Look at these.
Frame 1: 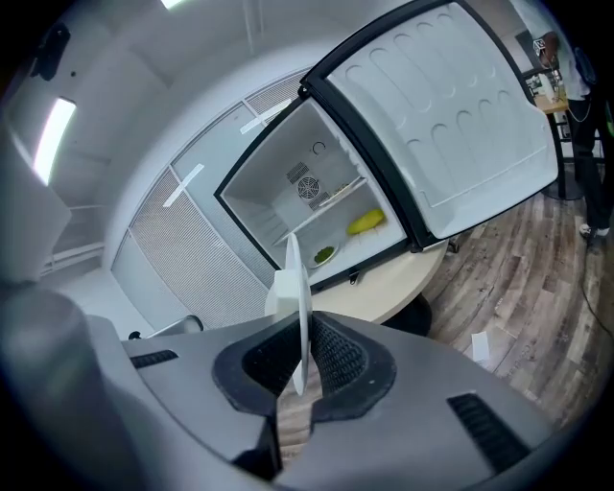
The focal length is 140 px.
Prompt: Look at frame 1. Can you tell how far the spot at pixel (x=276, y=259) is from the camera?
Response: About 0.465m.

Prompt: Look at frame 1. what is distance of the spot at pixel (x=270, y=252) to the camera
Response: About 0.455m.

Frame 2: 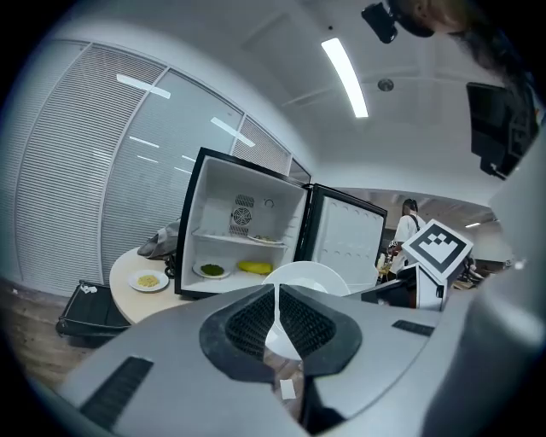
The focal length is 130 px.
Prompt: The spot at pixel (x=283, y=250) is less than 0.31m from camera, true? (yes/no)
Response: No.

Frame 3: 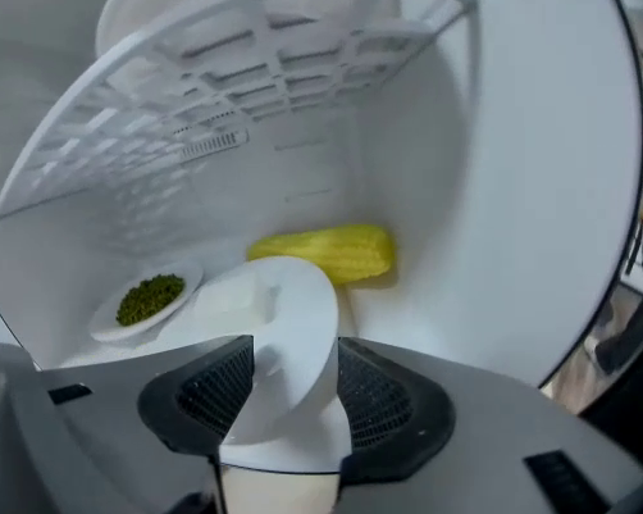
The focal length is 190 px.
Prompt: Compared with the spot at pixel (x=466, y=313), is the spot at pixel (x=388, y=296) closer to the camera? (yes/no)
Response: No.

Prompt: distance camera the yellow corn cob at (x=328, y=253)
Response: About 0.156m.

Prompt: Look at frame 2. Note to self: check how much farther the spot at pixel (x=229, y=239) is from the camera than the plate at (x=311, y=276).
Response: About 0.223m.

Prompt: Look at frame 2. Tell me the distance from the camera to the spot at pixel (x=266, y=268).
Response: About 0.557m.

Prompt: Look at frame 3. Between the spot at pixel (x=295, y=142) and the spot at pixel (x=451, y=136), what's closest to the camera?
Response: The spot at pixel (x=451, y=136).

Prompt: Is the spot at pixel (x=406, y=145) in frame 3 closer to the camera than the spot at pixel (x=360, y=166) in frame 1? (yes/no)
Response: Yes.

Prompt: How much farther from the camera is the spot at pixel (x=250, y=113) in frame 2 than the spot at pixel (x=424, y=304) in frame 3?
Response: 1.316m.

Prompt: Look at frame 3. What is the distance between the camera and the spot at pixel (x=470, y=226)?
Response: About 0.075m.

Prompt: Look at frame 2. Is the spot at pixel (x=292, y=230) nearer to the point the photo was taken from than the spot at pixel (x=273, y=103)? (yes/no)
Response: Yes.

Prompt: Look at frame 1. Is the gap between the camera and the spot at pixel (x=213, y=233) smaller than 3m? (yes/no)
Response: Yes.

